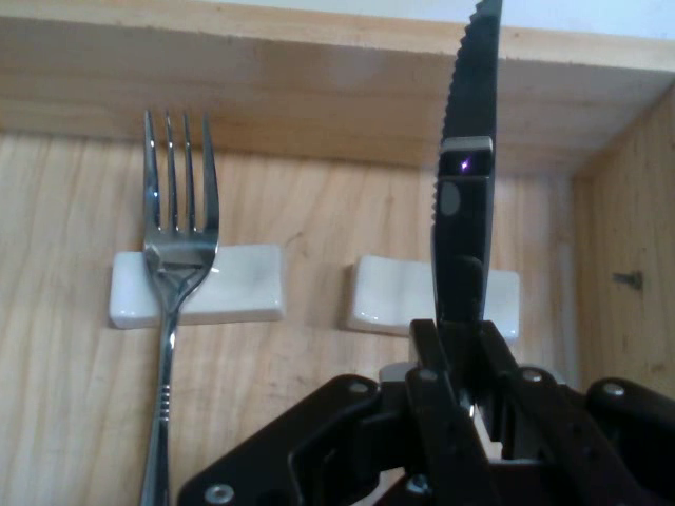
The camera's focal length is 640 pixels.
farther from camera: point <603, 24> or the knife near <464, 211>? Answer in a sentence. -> Between point <603, 24> and the knife near <464, 211>, the one lying at greater depth is point <603, 24>.
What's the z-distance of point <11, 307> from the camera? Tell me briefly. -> The photo places point <11, 307> at a depth of 11.4 inches.
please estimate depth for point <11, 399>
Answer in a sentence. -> The estimated depth of point <11, 399> from the camera is 10.9 inches.
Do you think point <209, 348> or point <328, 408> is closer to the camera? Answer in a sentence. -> In the depth comparison of point <209, 348> and point <328, 408>, the closer one is point <328, 408>.
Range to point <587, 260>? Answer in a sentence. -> In this image, the depth of point <587, 260> is roughly 11.9 inches.
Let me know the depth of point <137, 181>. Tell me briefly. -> Along the camera's viewing axis, point <137, 181> is 12.4 inches out.
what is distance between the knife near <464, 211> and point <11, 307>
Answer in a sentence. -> Point <11, 307> lies at a distance from the knife near <464, 211> of about 8.7 inches.
